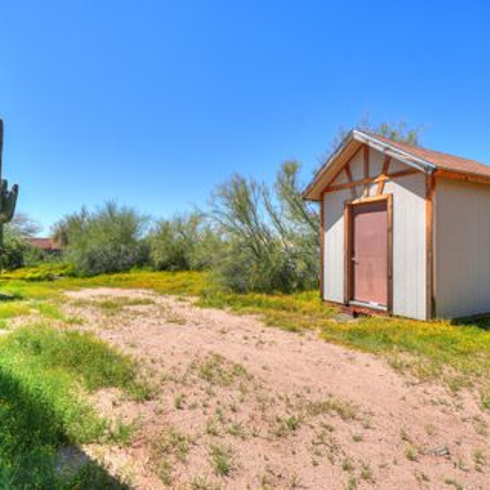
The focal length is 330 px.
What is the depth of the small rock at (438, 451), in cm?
257.8
